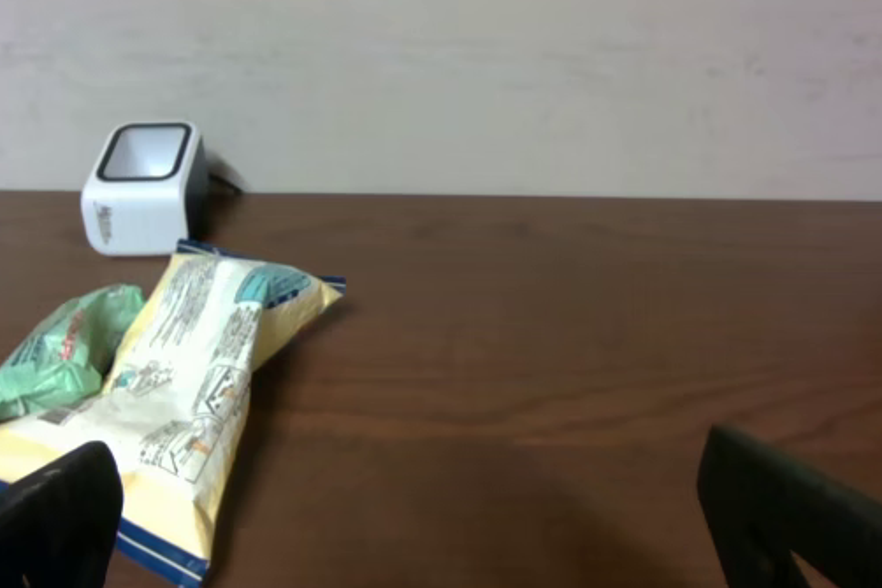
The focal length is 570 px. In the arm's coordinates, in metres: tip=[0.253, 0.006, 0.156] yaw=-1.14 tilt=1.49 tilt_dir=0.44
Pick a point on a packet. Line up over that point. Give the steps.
Packet: pixel (232, 302)
Where the gripper would land: below the picture
Error right in the picture ≈ -0.099 m
Error up in the picture ≈ 0.214 m
Picture right, in the arm's axes = (cos(yaw), sin(yaw)) = (cos(-1.14), sin(-1.14)) = (0.418, -0.909)
Picture up, in the arm's axes = (-sin(yaw), cos(yaw)) = (0.909, 0.418)
Move = error right * picture right + error up * picture up = -0.099 * (0.418, -0.909) + 0.214 * (0.909, 0.418) = (0.153, 0.179) m
Goal = tip + move = (0.253, 0.006) + (0.153, 0.179) = (0.406, 0.185) m
Distance to move = sqrt(0.153^2 + 0.179^2) = 0.235 m
Already lined up (within 0.02 m)? 0.235 >= 0.02, so no
